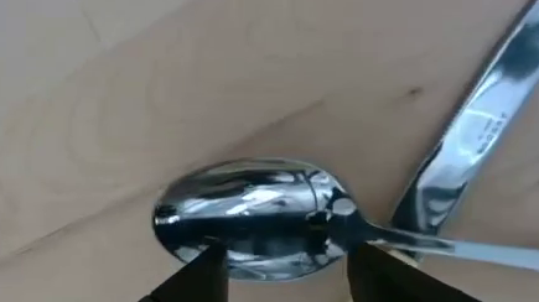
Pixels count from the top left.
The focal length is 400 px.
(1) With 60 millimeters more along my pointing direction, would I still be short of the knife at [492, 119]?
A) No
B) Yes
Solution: A
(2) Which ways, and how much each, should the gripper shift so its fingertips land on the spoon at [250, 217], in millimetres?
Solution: Left: 9 millimeters, up: 9 millimeters and forward: 6 millimeters
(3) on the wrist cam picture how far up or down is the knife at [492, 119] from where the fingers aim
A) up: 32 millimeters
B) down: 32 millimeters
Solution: A
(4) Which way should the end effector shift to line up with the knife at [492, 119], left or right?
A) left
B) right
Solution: B
